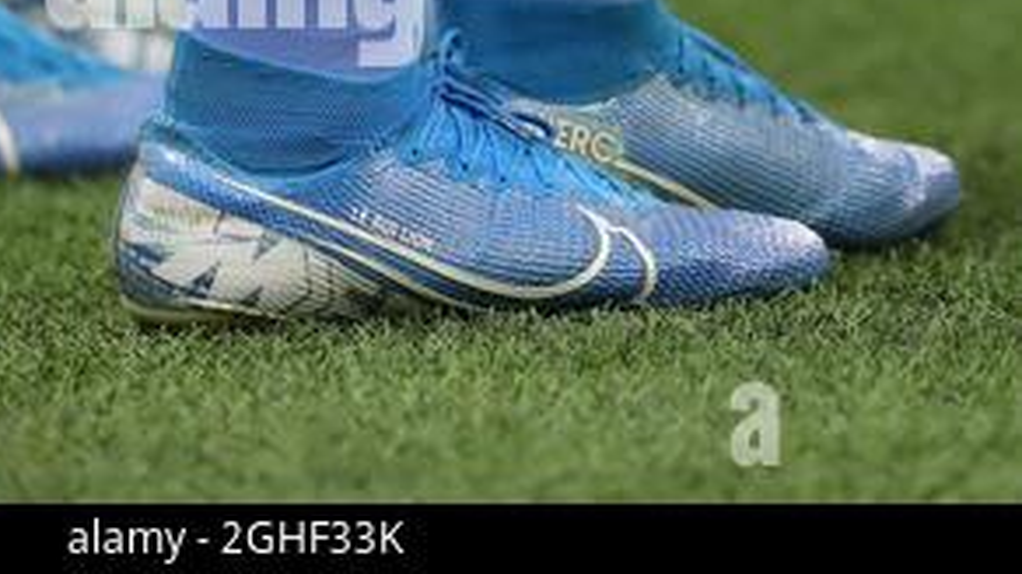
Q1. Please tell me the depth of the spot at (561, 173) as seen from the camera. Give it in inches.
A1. I'd say 81.6 inches.

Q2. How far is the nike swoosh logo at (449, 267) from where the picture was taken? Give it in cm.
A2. Looks like 202.7 centimetres.

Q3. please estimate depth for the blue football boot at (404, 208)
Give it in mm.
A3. Maybe 2025 millimetres.

